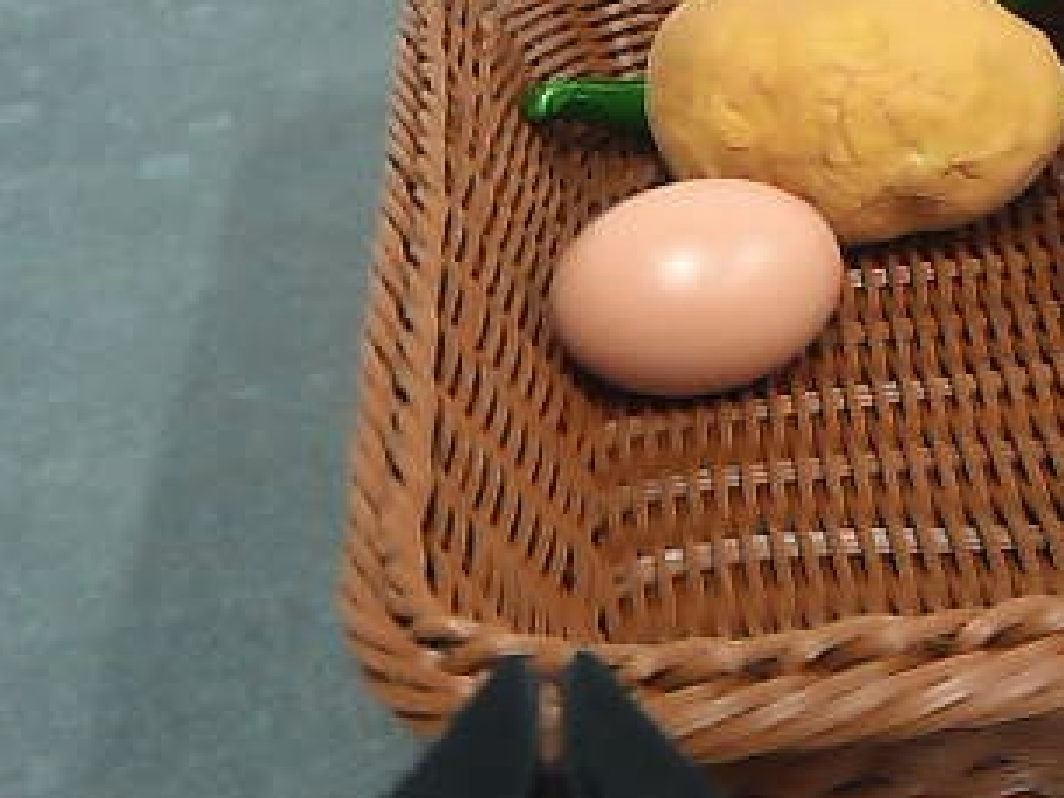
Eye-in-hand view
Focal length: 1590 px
(1) What width must the gripper clear to close on the egg at <694, 285>?
Solution: About 59 millimetres, judging by the image.
(2) What's the depth to the egg at <694, 285>?
Solution: 310 millimetres.
